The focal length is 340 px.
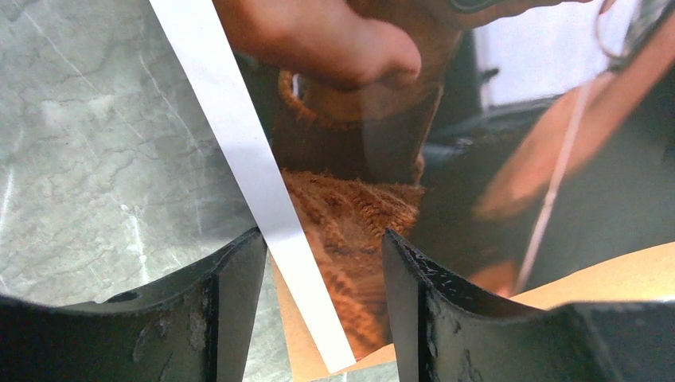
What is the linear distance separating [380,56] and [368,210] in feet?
0.210

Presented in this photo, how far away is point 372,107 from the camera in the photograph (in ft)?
0.426

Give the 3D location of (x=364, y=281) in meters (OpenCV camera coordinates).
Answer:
(0.014, 0.044, 0.173)

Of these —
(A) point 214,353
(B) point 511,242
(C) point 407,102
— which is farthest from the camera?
(B) point 511,242

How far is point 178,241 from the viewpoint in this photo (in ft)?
0.476

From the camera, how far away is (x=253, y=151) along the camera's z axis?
13.0 centimetres

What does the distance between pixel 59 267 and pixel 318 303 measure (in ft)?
0.371

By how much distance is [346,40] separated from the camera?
116mm

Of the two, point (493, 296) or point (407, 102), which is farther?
point (407, 102)

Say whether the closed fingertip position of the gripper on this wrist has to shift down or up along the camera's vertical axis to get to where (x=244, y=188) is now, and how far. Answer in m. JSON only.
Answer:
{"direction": "up", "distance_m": 0.019}

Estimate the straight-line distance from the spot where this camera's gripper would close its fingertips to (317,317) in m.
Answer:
0.055

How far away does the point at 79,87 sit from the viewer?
109mm

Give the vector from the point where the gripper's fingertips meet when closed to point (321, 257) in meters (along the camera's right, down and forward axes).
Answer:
(-0.001, 0.012, 0.010)

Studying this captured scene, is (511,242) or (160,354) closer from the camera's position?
(160,354)

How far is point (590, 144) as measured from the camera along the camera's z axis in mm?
160

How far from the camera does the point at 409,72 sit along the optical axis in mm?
126

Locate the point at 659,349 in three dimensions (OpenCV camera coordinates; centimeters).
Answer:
(2.9, 1.4, 3.1)

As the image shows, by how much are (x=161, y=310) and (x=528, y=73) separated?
148 mm

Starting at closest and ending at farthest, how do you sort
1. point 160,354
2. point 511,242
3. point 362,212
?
point 160,354, point 362,212, point 511,242

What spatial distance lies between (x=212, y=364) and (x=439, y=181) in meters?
0.113

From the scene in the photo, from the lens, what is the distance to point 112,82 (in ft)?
0.363

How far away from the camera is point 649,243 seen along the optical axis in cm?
20.7

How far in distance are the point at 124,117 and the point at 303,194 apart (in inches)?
2.74

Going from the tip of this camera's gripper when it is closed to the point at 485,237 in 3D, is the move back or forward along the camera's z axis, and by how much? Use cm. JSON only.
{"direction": "forward", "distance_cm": 2.6}

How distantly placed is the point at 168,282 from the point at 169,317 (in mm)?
25

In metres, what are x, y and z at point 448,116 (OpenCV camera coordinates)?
(0.045, -0.031, 0.138)
